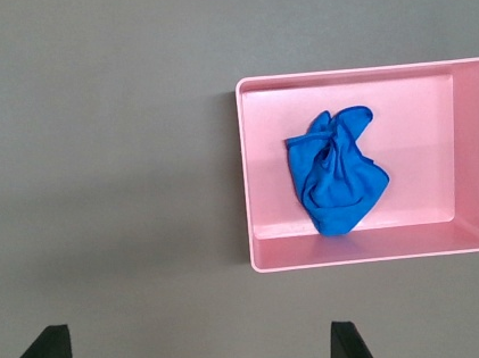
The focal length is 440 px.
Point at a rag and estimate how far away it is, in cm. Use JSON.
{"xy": [337, 169], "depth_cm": 60.2}
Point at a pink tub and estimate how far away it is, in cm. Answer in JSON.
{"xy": [478, 157], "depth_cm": 57.9}
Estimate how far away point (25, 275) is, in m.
0.648
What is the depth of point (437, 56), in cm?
60.7
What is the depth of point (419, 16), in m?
0.598
